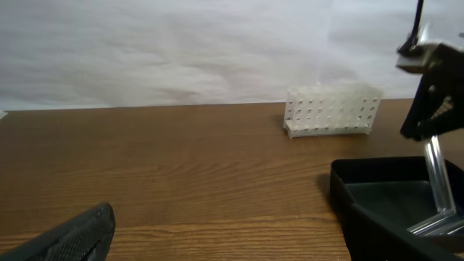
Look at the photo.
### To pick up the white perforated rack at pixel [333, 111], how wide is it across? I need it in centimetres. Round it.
10 cm

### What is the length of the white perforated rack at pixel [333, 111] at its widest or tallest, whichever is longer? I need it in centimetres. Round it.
18 cm

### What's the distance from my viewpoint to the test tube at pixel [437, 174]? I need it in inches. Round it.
11 in

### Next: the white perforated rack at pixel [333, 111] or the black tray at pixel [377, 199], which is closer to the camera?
the black tray

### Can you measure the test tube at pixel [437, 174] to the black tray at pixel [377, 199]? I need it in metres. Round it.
0.09 m

